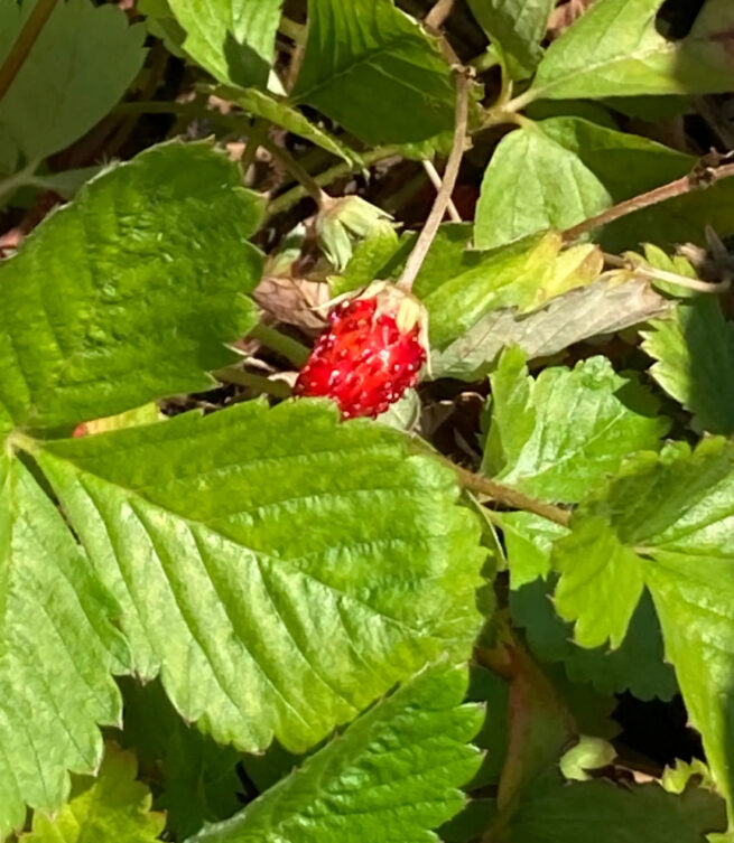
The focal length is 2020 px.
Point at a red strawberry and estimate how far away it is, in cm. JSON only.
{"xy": [367, 353], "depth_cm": 19.1}
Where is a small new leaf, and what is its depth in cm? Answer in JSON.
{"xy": [565, 427], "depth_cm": 22.0}
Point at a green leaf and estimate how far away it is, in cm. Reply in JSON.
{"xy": [272, 561], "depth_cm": 19.0}
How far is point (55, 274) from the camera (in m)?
0.185
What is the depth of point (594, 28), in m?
0.226
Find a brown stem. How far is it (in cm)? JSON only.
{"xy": [444, 189], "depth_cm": 20.9}
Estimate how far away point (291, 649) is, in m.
0.189
